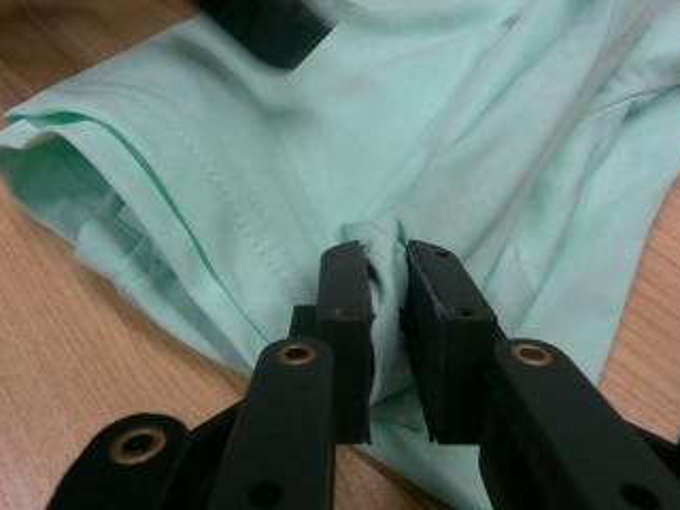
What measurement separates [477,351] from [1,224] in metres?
0.143

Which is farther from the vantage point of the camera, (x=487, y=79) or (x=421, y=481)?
(x=487, y=79)

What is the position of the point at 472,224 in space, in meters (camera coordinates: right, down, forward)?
(0.032, -0.007, 0.110)

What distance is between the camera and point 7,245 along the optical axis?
0.135 metres

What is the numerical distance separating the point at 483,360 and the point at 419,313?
1.5 cm

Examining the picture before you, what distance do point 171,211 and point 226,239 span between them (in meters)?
0.013

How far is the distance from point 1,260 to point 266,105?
92 mm

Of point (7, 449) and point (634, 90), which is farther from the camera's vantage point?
point (634, 90)

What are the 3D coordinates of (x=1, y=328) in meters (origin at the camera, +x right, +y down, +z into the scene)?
(-0.089, 0.019, 0.121)

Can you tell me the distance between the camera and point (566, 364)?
6.5cm

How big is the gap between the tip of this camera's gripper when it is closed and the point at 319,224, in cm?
2.1

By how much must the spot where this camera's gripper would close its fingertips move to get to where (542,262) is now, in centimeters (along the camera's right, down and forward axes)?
(3.5, -0.5, -1.1)

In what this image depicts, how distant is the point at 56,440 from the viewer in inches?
4.16

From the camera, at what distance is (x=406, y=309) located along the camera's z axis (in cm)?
9.1

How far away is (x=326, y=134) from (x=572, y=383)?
10.3 cm

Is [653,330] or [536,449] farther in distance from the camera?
[653,330]

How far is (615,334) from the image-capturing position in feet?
0.339

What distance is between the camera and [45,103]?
98 mm

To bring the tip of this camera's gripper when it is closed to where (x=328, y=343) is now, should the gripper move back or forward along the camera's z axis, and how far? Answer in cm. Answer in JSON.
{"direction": "back", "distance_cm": 3.8}

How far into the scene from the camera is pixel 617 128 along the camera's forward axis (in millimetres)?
139

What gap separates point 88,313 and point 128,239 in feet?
0.090

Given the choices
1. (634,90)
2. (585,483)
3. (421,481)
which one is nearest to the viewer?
(585,483)

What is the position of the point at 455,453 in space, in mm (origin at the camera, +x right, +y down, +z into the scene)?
(21, 35, 81)

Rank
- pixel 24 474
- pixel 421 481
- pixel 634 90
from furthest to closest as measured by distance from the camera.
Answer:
pixel 634 90 → pixel 24 474 → pixel 421 481

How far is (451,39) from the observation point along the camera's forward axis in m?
0.172

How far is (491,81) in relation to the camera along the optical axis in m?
0.158

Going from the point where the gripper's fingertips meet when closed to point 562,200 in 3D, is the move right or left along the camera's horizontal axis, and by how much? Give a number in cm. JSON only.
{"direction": "right", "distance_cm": 4.5}
